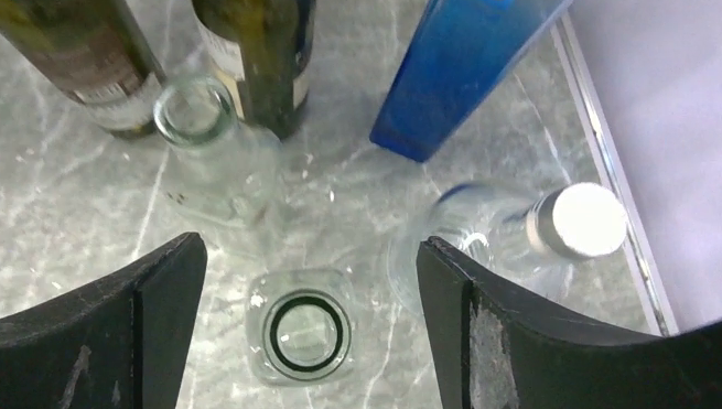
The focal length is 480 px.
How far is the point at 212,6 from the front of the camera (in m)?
0.252

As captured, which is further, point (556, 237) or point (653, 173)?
point (653, 173)

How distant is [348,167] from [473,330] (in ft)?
1.160

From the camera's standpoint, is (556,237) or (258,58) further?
(258,58)

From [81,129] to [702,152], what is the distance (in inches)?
21.73

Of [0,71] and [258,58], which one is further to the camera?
[0,71]

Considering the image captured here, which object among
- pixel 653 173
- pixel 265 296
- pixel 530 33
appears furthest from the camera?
pixel 653 173

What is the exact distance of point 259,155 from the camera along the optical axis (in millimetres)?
221

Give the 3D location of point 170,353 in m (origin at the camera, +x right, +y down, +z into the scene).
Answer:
(-0.048, 0.037, 0.117)

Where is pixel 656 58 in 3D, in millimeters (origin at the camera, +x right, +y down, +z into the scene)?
(274, -136, 456)

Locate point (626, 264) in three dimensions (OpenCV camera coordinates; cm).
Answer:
(24.6, 5.5, 46.2)

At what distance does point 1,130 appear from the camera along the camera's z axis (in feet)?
1.326

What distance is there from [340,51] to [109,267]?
0.954 ft

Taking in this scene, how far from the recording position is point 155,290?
107 millimetres

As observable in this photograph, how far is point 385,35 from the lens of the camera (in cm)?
47.8

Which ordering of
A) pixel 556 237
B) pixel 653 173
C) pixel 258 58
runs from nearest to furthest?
1. pixel 556 237
2. pixel 258 58
3. pixel 653 173

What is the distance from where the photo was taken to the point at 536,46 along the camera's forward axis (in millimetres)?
501

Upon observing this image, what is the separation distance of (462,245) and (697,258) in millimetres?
305

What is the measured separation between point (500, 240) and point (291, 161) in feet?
0.759

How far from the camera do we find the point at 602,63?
52.1 cm

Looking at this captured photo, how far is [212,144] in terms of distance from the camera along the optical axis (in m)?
0.172

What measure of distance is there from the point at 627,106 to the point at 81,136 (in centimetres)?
53.3

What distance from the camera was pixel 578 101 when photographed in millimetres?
494
